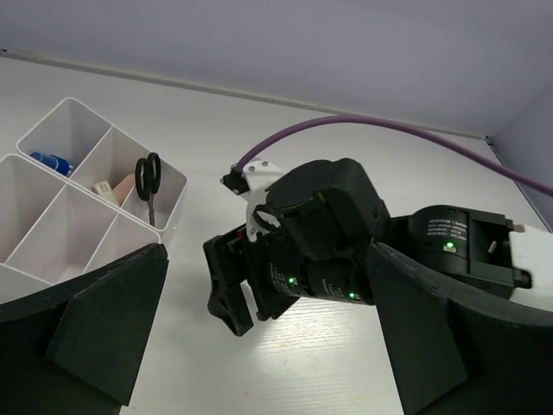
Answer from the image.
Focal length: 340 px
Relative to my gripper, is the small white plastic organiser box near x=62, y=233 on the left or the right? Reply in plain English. In this image, the small white plastic organiser box sits on the gripper's left.
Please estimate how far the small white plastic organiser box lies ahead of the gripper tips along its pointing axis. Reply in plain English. The along-axis distance from the fingertips to the small white plastic organiser box works out to 11.7 centimeters.
